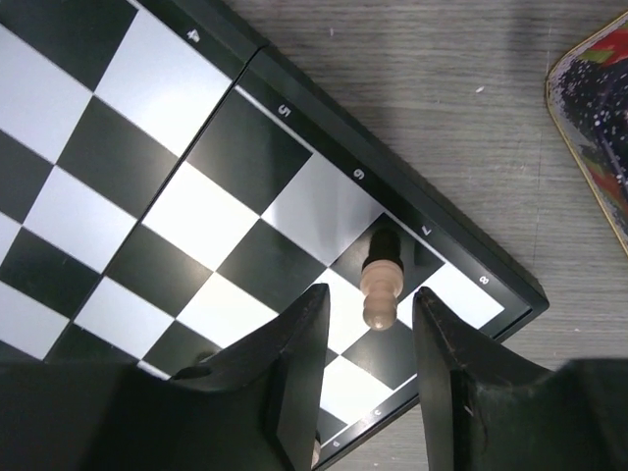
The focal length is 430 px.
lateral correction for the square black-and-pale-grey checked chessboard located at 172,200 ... Left
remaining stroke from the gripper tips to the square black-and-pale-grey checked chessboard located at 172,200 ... 1 inch
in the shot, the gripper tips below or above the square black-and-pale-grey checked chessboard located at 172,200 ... Below
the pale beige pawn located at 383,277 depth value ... 6 inches
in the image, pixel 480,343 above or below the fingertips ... Below
